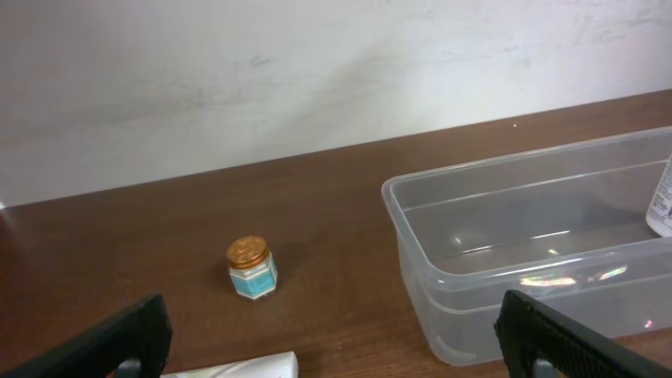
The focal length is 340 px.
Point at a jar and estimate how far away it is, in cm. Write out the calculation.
Position in the image: (253, 272)
Endpoints: (242, 239), (261, 296)
Size in the image = sqrt((261 - 242)**2 + (296 - 239)**2) = 60 px
Physical size ~ 5.9 cm
Distance from the camera = focal length * physical size / size in the image = 340 * 5.9 / 60 = 33.4 cm
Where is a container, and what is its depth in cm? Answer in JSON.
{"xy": [523, 222], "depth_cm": 33.8}
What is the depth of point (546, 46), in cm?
58.5
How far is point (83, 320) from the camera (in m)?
0.342
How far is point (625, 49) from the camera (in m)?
0.603
